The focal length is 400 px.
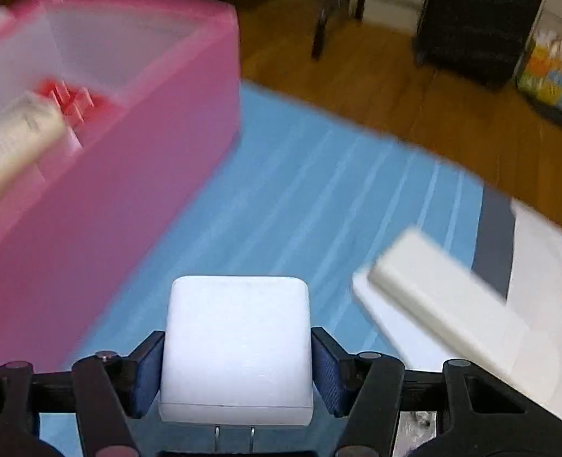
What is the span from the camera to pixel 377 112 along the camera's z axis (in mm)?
1099

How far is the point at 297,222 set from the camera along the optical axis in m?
0.284

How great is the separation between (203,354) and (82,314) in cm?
12.2

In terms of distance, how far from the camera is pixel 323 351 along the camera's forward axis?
4.56 inches

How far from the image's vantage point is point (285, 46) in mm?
1265

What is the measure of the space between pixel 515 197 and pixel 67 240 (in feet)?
3.574

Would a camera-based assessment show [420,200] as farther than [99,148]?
Yes

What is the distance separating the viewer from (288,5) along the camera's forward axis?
1467 millimetres

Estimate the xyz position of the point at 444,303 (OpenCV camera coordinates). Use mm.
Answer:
(99, 43, 228)

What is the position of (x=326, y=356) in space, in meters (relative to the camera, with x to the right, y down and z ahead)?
(0.014, 0.036, 0.112)

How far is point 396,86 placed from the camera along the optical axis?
1.190m

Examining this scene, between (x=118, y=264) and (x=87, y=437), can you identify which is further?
(x=118, y=264)

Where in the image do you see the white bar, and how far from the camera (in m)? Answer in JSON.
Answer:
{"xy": [444, 300], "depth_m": 0.229}

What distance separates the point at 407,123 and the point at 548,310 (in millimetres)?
917

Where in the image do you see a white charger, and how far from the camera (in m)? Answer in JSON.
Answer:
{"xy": [237, 349], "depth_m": 0.121}

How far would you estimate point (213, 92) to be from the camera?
23.8cm

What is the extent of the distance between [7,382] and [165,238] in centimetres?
19.7

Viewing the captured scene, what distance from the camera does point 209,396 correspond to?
112 millimetres

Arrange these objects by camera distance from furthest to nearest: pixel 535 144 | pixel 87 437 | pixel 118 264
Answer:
pixel 535 144 → pixel 118 264 → pixel 87 437
